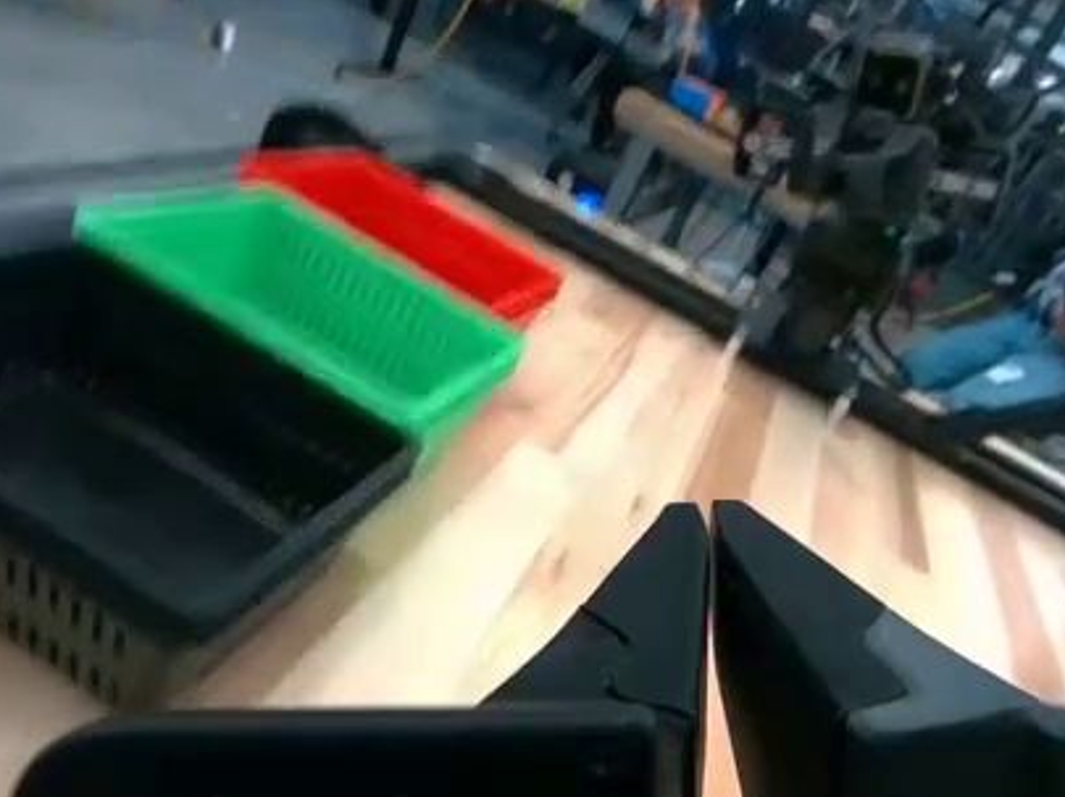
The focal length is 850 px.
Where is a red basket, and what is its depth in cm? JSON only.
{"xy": [345, 182], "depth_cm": 51.8}
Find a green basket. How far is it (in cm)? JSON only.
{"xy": [240, 251], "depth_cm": 40.8}
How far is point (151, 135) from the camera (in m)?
2.748
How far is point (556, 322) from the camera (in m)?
0.633
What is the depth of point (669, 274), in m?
0.816
